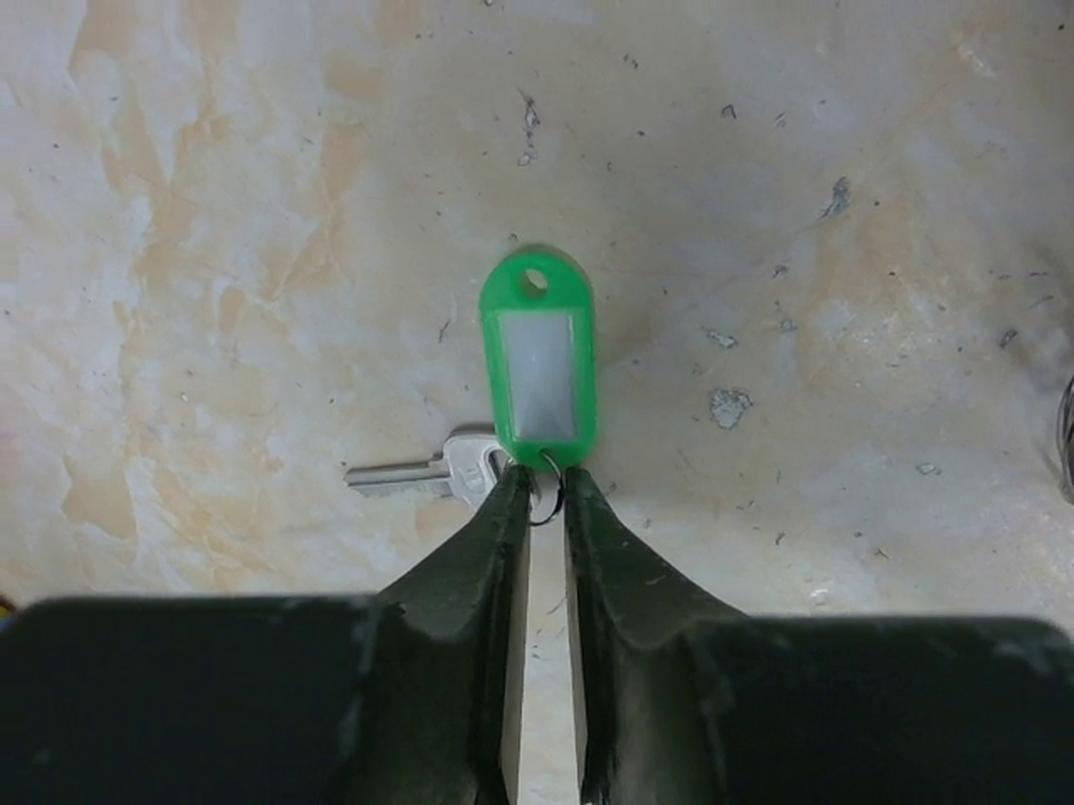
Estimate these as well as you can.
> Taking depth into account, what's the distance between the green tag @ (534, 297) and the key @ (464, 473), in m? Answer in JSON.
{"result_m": 0.051}
